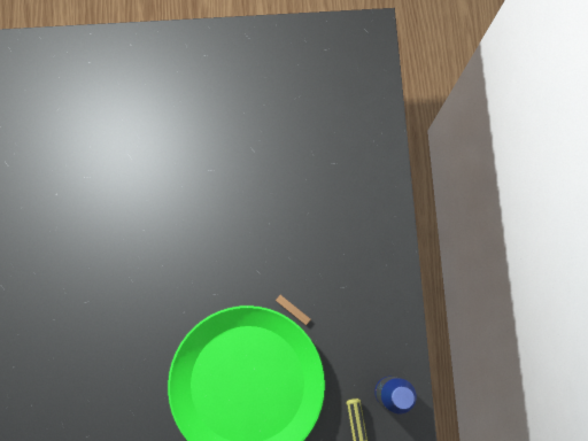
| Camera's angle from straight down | 12° |
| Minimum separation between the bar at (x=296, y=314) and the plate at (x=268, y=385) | 2.2 cm |
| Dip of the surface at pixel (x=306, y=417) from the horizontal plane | 44° |
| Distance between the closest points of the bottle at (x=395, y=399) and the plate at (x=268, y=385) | 8.4 cm |
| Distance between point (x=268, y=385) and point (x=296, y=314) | 12.4 cm |
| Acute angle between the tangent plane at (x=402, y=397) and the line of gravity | 90° |
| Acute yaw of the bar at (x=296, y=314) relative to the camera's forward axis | 50° |
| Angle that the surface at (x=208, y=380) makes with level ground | 0° |
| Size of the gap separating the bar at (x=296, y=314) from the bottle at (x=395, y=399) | 14.9 cm |
